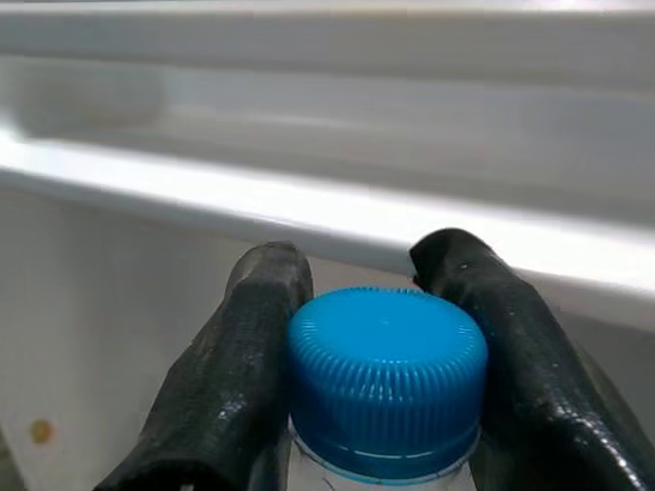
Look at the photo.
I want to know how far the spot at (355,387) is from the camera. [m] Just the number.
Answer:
0.060
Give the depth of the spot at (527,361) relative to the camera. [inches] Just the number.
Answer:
2.4
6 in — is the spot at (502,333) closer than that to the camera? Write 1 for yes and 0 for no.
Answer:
1
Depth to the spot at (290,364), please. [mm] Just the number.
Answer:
66
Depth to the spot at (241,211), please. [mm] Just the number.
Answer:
130
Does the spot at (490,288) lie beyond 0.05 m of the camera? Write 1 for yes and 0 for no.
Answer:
1
